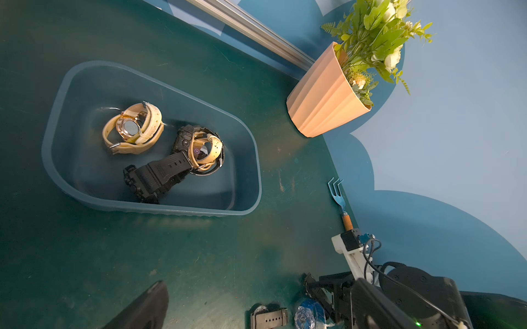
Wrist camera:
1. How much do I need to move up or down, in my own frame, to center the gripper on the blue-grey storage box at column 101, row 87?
Up by 7.6 cm
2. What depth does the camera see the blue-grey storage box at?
22.0 cm
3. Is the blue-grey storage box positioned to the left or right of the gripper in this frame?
Left
